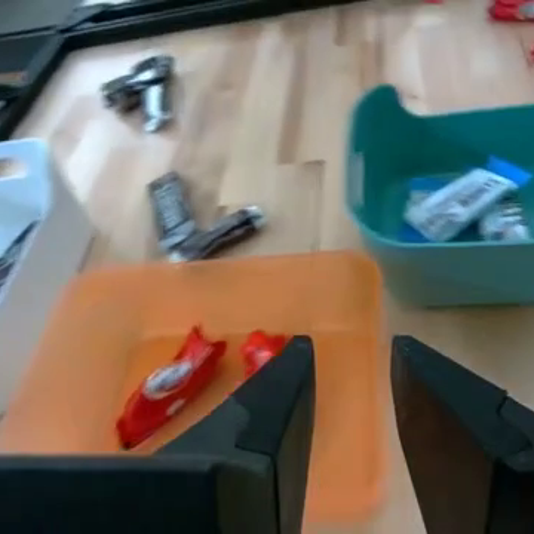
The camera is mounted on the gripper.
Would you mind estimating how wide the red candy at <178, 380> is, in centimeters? Around 2.7 cm
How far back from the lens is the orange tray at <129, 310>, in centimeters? Around 30.6 cm
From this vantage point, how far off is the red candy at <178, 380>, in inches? Around 10.8 in
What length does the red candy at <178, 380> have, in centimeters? Around 7.3 cm
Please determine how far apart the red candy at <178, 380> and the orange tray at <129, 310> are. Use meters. Around 0.063 m
